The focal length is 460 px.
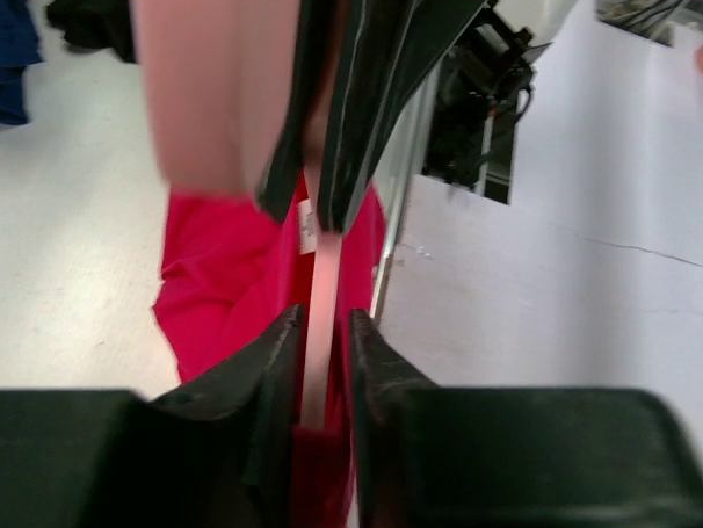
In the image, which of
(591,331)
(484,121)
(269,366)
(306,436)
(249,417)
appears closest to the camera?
(249,417)

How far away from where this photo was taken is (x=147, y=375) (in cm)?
40.3

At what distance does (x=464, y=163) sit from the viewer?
0.541 m

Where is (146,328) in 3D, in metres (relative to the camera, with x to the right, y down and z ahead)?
(-0.189, 0.060, 0.415)

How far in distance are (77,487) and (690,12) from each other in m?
0.938

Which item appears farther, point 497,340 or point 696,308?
point 696,308

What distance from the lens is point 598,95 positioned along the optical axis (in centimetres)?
63.7

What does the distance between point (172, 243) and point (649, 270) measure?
55.4cm

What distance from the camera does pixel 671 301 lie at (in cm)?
55.4

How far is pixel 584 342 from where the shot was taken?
0.509 meters

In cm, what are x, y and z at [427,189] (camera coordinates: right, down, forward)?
(8.7, -8.5, 52.5)

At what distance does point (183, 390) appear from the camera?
3.16 inches

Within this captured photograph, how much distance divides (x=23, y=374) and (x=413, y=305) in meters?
0.363

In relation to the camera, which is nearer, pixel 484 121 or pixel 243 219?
pixel 243 219

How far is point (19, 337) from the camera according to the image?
390 millimetres

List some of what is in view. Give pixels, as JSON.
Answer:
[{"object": "hanger", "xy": [316, 319]}]

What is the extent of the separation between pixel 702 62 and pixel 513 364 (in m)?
0.596

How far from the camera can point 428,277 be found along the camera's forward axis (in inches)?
19.32
